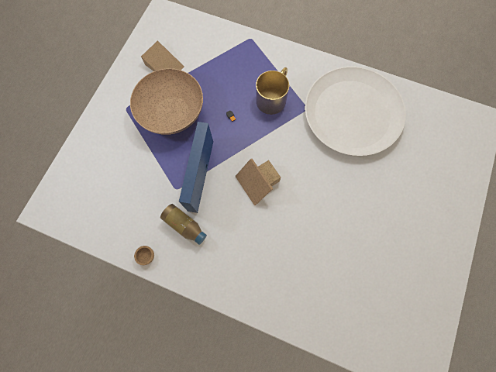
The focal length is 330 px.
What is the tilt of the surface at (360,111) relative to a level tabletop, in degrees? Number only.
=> 0
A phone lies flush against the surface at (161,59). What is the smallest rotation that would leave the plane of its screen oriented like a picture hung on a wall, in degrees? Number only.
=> 67
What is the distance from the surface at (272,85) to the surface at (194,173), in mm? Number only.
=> 356
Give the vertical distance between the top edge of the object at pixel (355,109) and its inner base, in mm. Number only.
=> 23
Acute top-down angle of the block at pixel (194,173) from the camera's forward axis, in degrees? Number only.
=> 12
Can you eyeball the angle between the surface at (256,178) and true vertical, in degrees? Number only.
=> 40
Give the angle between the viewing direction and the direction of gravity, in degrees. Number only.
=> 16
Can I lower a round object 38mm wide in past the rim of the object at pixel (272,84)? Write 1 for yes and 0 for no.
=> 1
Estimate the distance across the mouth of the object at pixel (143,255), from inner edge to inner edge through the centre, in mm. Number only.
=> 37
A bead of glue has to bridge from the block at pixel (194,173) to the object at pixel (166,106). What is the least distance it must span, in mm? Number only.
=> 28
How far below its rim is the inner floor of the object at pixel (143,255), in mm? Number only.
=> 15
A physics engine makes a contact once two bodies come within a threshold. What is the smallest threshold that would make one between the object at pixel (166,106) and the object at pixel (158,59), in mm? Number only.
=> 38
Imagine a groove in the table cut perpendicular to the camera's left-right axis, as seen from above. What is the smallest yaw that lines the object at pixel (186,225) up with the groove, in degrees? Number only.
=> 50
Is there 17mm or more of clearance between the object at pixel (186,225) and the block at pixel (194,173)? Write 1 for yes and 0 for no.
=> 0
